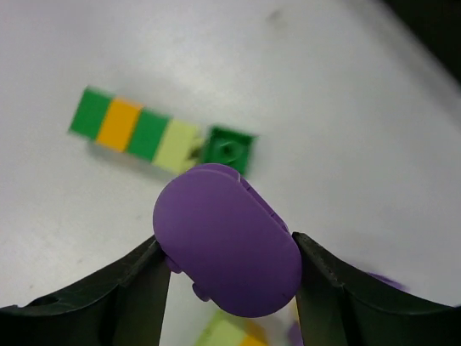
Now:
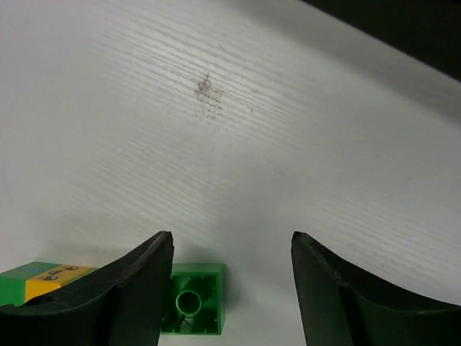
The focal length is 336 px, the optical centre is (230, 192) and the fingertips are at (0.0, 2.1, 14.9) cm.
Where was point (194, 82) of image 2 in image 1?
[267, 13]
